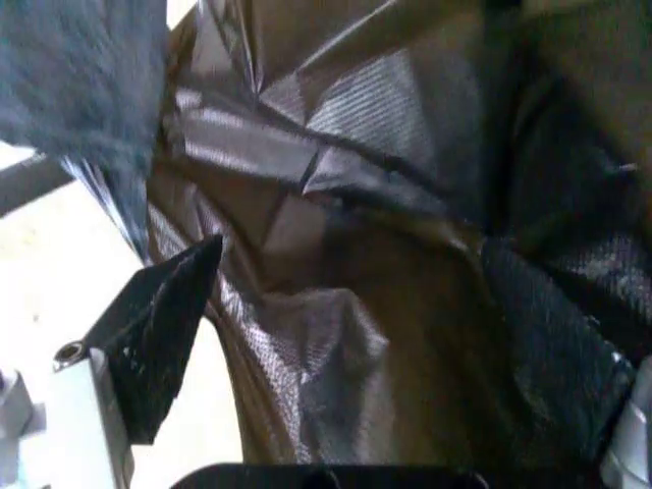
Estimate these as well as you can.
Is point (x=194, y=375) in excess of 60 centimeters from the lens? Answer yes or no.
no

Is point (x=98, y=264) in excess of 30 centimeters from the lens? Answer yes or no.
yes

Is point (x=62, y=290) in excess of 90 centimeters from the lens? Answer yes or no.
no

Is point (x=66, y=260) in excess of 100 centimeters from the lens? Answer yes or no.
no

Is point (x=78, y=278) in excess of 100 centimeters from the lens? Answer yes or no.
no

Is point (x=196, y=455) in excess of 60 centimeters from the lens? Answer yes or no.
no

